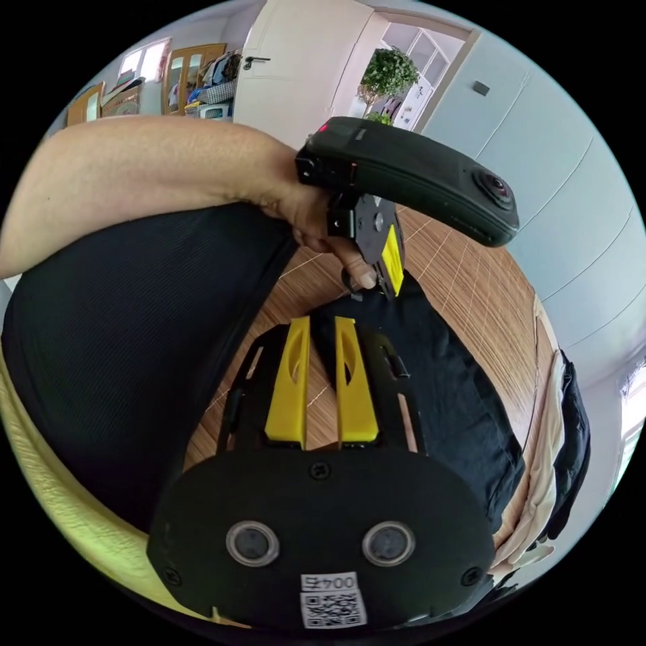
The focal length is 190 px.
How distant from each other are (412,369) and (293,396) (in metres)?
0.202

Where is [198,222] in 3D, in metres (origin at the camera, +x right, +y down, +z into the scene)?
(-0.108, -0.090, 0.123)

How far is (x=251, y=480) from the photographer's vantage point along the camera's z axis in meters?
0.041

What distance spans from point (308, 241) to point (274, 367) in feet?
0.443

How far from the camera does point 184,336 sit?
13.7cm

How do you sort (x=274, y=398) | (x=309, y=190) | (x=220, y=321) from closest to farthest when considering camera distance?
(x=274, y=398) → (x=309, y=190) → (x=220, y=321)

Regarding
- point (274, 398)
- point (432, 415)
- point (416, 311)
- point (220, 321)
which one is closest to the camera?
point (274, 398)

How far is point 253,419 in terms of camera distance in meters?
0.063

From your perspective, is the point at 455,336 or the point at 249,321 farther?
the point at 455,336

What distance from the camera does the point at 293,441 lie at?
58 mm

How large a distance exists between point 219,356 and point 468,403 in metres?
0.350

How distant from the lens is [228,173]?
91 millimetres

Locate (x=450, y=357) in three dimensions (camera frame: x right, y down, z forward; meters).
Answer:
(0.193, 0.044, 0.251)

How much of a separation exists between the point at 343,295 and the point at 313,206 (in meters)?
0.150

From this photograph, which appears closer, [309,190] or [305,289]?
[309,190]

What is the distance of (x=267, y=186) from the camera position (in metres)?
0.108

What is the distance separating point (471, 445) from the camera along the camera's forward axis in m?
0.203

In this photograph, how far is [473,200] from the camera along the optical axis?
6.5 centimetres

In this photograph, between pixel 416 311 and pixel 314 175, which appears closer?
pixel 314 175

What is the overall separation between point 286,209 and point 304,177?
4.1 centimetres

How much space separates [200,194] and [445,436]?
37.2 cm

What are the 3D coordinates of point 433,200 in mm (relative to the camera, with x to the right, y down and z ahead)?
(56, -67, 75)

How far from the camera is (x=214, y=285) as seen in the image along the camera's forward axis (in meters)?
0.157
